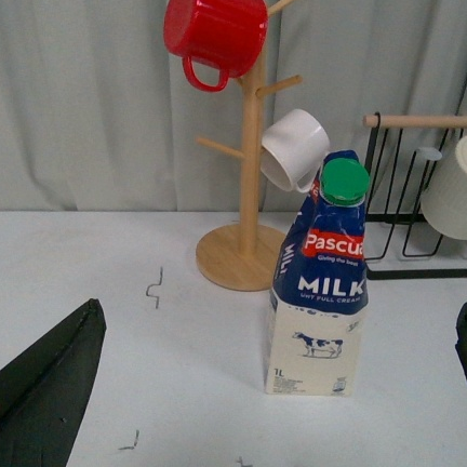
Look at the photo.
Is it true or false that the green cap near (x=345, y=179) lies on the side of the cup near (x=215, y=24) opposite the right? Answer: false
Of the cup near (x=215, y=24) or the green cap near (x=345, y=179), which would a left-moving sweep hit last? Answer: the cup
